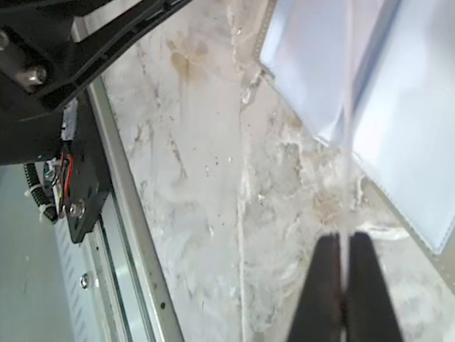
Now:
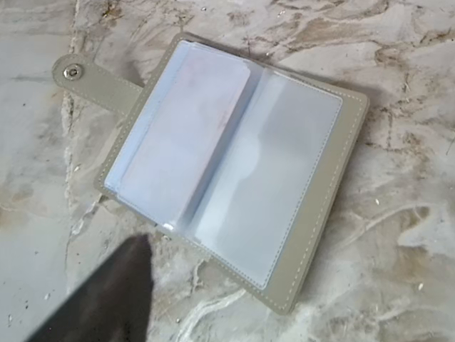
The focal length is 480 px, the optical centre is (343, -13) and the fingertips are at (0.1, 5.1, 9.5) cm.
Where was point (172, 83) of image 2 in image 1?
out of view
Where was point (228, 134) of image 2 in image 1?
[384, 22]
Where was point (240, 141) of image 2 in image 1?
[401, 34]
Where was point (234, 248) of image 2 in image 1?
[400, 184]
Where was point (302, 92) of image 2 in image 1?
out of view
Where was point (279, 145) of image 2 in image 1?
out of view
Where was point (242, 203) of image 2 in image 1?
[407, 125]
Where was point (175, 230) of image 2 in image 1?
[332, 139]
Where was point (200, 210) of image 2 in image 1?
[356, 119]
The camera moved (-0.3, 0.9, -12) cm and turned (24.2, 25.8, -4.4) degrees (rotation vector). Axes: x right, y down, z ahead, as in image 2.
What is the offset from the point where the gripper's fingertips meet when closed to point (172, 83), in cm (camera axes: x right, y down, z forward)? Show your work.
Same point in image 1: out of view, so can't triangulate
Estimated depth ≈ 31.2 cm
Right of the camera ≈ -11.1 cm
Down from the camera ≈ 5.8 cm
From the fingertips = (right, down, depth) - fingertips = (-11.1, 5.8, 31.2) - (0.1, 5.1, 9.5) = (-11.2, 0.7, 21.7) cm
Between the fingers? no
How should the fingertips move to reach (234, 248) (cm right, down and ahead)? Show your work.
Same point in image 1: (400, 184)
Lens distortion: small
Corrected for the turn = (400, 184) rotated by (-24.2, -25.8, 4.4) degrees = (120, 521)
Shift in y = 521 - 248 = 273 px
Pixels from centre = 521 - (-13) = 534 px
Depth = (focal length × move down - pixels from centre × move ahead) / shift = (480 × 0.9 - 534 × (-12)) / 273 = (432 - (-6408)) / 273 = 6840 / 273 = 25.1 cm
Right of the camera ≈ -5.7 cm
Down from the camera ≈ 12.7 cm
From the fingertips = (right, down, depth) - fingertips = (-5.7, 12.7, 25.1) - (0.1, 5.1, 9.5) = (-5.8, 7.6, 15.6) cm
Between the fingers? no
